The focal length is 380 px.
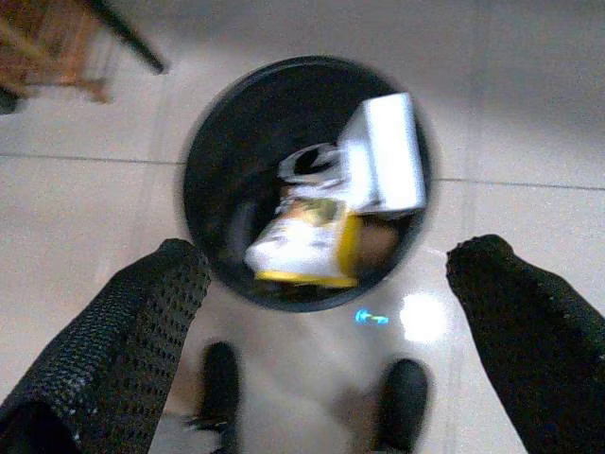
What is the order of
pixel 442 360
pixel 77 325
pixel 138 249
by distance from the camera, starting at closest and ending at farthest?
pixel 77 325 < pixel 442 360 < pixel 138 249

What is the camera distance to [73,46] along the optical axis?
2.342 feet

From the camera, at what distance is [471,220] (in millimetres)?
577

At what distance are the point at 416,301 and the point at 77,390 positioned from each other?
1.851 feet

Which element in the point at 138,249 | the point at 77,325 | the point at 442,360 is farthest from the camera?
the point at 138,249

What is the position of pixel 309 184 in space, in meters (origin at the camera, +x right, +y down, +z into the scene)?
(0.010, -0.049, 0.498)

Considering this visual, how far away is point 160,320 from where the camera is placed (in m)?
0.07

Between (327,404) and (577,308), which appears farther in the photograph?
(327,404)

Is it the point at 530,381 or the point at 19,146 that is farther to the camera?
the point at 19,146

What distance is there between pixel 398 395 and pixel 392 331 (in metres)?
0.09

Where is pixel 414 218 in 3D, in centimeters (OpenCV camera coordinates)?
(10.2, -0.4, 34.5)

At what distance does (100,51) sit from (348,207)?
2.172 ft

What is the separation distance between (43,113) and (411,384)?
0.89m

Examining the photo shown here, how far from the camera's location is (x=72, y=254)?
729 mm

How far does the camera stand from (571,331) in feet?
0.20

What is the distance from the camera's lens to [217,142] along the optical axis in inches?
17.10

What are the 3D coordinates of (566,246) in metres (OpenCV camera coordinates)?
(0.378, 0.034, 0.543)

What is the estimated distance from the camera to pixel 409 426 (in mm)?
512

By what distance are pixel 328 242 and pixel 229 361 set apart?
282mm

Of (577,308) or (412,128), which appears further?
(412,128)

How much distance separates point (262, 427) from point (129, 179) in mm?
499

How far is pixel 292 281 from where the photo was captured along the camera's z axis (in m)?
0.43

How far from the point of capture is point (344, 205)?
47.8cm
